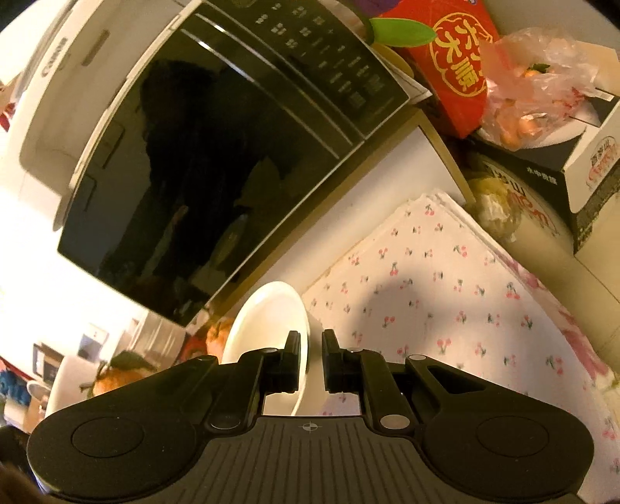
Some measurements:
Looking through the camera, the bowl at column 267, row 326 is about 8 inches away.
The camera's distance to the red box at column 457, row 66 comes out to 14 inches.
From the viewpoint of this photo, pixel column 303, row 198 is 13 inches away.
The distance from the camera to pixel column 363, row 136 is 11 inches.
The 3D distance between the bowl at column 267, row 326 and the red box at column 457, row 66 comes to 20 inches.
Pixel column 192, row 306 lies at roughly 15 inches from the camera.
